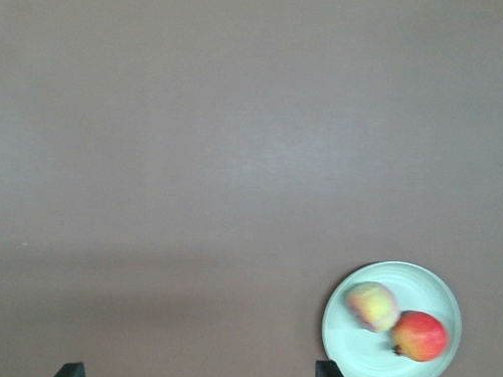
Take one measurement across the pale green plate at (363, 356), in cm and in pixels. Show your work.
Real size ≈ 23.3 cm
Edges: (322, 327), (461, 327)
Size in pixels = 461 - 322 = 139 px
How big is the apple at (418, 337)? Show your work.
Real size ≈ 7.4 cm
Edges: (412, 358), (427, 313)
Size in pixels = √((427 - 412)² + (358 - 313)²) = 47 px
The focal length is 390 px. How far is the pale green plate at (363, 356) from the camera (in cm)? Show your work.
Depth = focal length × real size / size in pixels = 390 × 23.3 / 139 = 65.4 cm
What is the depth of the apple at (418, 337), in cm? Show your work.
Depth = focal length × real size / size in pixels = 390 × 7.4 / 47 = 61.4 cm
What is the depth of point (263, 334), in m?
0.67
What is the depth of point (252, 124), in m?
0.64
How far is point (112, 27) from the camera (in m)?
0.62
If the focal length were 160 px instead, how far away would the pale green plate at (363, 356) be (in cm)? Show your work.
Depth = focal length × real size / size in pixels = 160 × 23.3 / 139 = 26.8 cm
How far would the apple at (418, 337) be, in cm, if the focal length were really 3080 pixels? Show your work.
Depth = focal length × real size / size in pixels = 3080 × 7.4 / 47 = 484.9 cm
